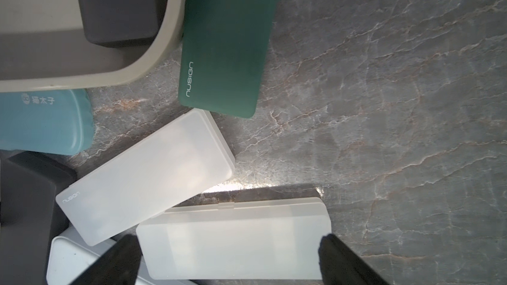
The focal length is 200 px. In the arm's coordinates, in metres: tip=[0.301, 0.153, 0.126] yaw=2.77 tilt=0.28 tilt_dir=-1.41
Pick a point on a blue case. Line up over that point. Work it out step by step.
Blue case: at (43, 121)
Spot straight below the gripper: (244, 159)
Gap right in the image ≈ -0.206 m
Gap up in the image ≈ 0.035 m
Image right, in the arm's axes = (cos(yaw), sin(yaw)) = (cos(2.77), sin(2.77)) = (-0.932, 0.363)
Image up, in the arm's axes = (-sin(yaw), cos(yaw)) = (-0.363, -0.932)
Move = gap right · image right + gap up · image up = -0.206 · (-0.932, 0.363) + 0.035 · (-0.363, -0.932) = (0.179, -0.107) m
Goal = tip + move = (0.301, 0.153) + (0.179, -0.107) = (0.480, 0.046) m
Length of the move = √(0.179² + (-0.107)²) = 0.209 m
Already lined up (within 0.02 m)? 0.209 ≥ 0.02, so no
